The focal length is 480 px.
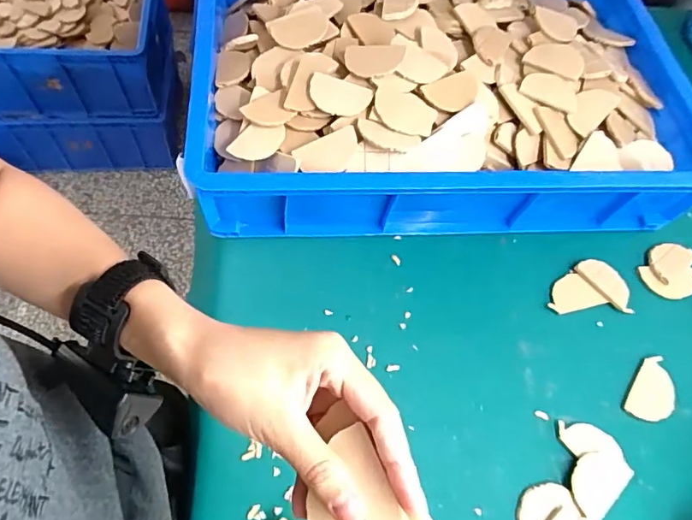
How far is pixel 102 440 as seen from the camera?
30.4 centimetres

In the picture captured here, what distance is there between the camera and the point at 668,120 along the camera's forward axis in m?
0.628

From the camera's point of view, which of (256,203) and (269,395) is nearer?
(269,395)

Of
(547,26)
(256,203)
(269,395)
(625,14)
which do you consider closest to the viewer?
(269,395)

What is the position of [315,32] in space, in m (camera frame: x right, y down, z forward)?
(-0.037, -0.270, 0.562)

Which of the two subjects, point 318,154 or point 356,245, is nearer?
point 318,154

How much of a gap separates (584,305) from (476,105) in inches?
10.61

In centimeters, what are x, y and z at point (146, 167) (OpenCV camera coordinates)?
(-62.2, -29.0, 145.7)

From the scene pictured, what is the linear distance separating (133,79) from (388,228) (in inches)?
36.52

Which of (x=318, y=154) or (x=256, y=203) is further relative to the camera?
(x=256, y=203)

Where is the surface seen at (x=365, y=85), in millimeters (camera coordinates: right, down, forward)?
(21, -194, 531)

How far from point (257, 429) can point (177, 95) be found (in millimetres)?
1472

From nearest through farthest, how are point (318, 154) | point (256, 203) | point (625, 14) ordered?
1. point (318, 154)
2. point (256, 203)
3. point (625, 14)

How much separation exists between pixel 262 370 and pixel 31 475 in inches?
4.17

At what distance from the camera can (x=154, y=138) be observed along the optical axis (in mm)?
1359

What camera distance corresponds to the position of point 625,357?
572 mm

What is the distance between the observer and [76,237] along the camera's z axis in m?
0.283

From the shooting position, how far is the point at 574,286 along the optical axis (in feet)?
1.965

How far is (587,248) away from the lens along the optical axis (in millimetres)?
623

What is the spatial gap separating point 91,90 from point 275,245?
0.942m

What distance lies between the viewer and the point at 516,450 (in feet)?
1.689

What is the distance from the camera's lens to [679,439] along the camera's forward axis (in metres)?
0.538

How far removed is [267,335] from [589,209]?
520 millimetres
